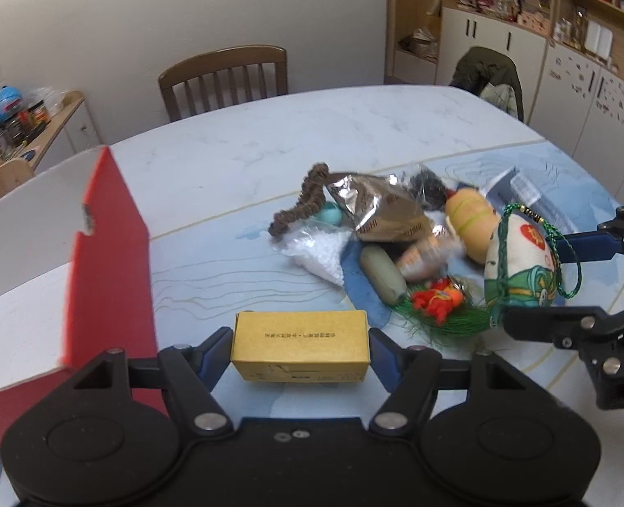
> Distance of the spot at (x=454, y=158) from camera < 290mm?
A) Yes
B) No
B)
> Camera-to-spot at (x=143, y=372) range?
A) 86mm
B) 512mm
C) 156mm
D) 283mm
A)
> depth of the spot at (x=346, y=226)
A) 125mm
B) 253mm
B)
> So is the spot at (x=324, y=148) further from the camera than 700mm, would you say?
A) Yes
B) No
B)
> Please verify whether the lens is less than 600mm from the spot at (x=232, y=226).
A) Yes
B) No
A)
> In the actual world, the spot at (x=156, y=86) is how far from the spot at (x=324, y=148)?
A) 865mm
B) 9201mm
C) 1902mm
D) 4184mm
A)
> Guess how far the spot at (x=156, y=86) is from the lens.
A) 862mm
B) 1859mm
A)
